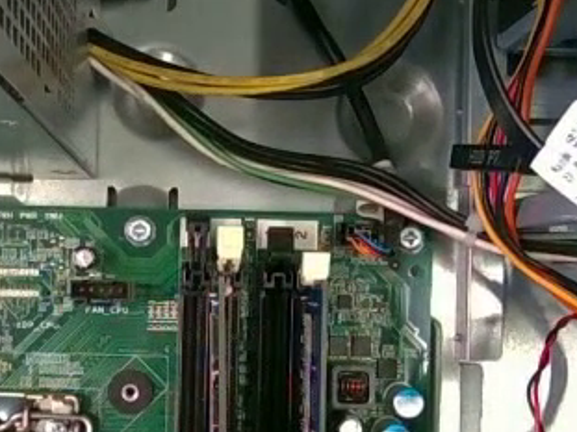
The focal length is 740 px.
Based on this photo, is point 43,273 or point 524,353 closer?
point 43,273

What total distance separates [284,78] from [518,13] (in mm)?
68

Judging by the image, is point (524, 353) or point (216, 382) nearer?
point (216, 382)

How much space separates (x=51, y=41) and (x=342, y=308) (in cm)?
10.2

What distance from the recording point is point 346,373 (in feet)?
0.630

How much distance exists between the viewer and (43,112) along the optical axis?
129 mm

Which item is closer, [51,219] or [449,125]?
[51,219]

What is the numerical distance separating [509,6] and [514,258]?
2.69 inches

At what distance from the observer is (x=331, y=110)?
0.211 m

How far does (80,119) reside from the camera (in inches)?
6.75

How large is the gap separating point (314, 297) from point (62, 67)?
0.077 metres

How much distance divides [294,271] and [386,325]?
3.5 cm

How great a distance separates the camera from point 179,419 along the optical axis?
184 mm

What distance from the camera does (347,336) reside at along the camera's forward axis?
7.80 inches

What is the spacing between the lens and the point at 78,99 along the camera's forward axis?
0.172 meters

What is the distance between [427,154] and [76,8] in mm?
102

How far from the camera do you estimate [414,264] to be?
7.98 inches

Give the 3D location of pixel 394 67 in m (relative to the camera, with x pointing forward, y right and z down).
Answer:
(0.216, 0.029, -0.041)

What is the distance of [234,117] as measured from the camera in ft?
0.669

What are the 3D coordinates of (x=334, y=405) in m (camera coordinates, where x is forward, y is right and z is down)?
(0.189, 0.012, 0.048)

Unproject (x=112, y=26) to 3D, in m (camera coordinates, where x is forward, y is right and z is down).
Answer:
(0.208, -0.050, -0.054)
